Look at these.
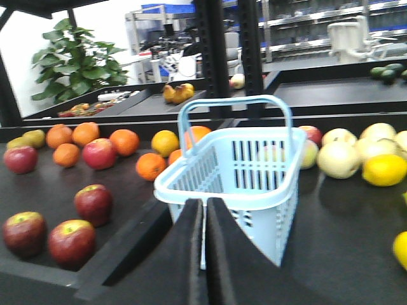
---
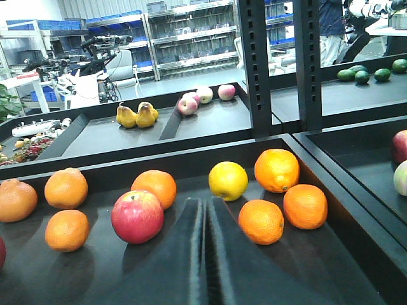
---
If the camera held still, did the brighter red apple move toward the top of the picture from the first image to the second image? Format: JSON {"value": "no"}
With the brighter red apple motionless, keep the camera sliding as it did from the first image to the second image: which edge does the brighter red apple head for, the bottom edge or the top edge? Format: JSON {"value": "the bottom edge"}
